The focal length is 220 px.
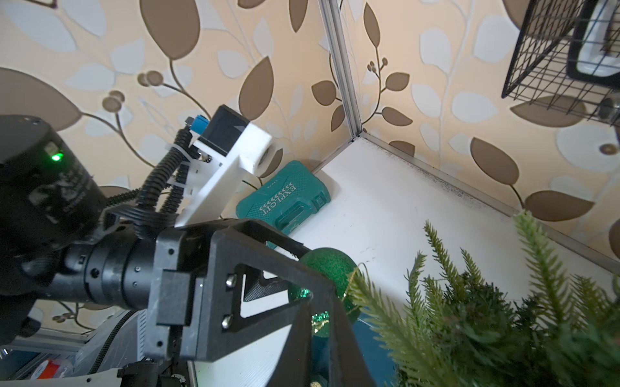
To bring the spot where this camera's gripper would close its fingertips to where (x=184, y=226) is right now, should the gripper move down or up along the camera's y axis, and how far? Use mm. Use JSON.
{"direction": "up", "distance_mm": 29}

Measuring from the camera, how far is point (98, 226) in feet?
0.477

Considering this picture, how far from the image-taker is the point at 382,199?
581 mm

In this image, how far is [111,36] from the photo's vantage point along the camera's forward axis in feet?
1.234

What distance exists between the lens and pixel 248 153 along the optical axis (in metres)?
0.155

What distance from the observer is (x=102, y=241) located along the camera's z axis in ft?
0.471

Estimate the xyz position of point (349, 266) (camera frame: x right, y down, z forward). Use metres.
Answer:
(0.025, 0.051, 0.154)

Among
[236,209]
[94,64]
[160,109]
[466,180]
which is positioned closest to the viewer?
[94,64]

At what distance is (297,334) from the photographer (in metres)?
0.072

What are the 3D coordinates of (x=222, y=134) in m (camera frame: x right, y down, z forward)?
(-0.068, -0.038, 0.160)

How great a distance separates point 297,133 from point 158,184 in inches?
22.56

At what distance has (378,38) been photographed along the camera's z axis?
503 millimetres

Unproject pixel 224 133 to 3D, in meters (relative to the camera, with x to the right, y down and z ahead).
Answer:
(-0.067, -0.039, 0.160)

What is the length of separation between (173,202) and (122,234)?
1.34 inches

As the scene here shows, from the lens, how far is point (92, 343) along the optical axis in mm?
605

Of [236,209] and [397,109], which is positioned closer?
[397,109]

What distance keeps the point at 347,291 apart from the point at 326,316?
0.072ft

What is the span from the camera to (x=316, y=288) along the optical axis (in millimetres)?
134

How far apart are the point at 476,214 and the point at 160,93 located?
0.721m

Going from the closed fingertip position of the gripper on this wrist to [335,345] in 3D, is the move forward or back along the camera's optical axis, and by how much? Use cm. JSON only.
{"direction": "back", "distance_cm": 2.8}

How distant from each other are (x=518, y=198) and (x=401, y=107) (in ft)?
1.021

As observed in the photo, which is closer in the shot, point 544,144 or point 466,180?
point 544,144

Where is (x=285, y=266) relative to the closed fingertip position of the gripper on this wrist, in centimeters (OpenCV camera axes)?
(-1.8, -0.7, 3.5)

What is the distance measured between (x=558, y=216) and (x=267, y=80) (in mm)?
670

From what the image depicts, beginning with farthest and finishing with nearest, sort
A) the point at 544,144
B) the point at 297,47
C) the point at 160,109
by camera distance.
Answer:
the point at 297,47
the point at 160,109
the point at 544,144

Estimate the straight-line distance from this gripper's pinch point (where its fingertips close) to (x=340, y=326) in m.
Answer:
0.022

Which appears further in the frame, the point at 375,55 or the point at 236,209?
the point at 236,209
